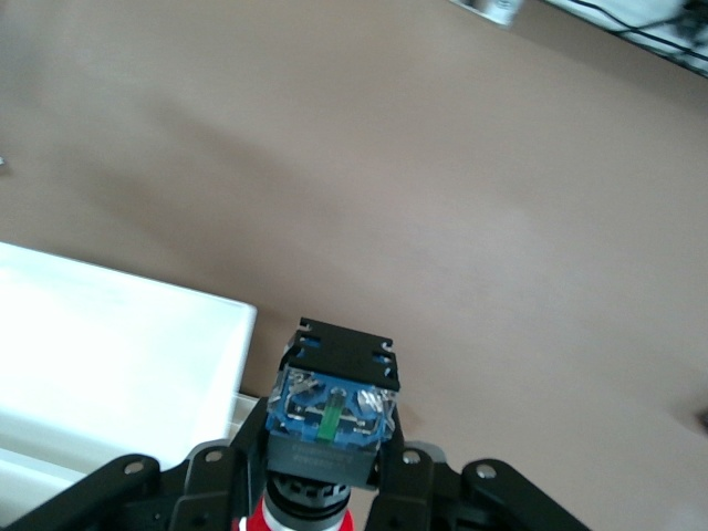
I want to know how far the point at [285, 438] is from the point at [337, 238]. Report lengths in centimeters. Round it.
It's about 35 centimeters.
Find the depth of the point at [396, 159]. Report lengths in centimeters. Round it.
Around 46 centimeters.
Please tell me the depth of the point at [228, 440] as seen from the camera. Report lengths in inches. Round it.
The camera is 5 inches from the point at [228, 440].
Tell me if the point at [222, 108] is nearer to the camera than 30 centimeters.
no
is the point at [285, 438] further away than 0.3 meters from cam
no
